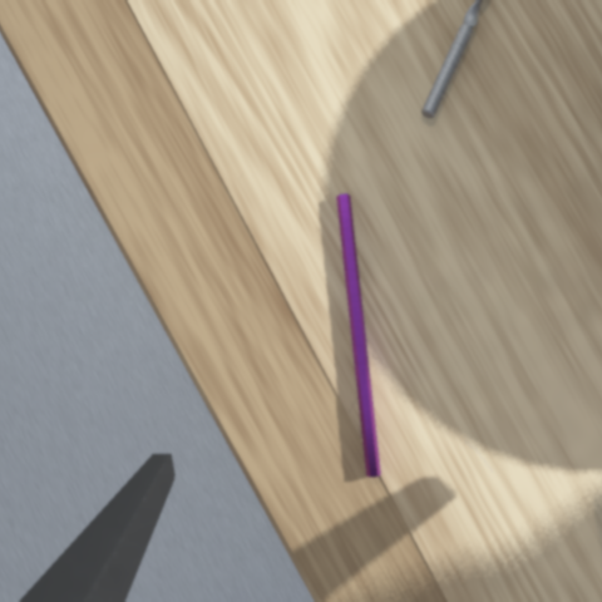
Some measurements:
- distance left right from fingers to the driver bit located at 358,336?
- Left 0.3 inches
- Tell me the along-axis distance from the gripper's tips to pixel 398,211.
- 2.0 inches
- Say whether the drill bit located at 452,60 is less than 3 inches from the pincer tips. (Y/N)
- N
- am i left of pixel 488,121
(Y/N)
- Y
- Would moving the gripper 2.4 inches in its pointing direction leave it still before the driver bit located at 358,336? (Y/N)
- N
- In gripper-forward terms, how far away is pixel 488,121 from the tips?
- 2.5 inches
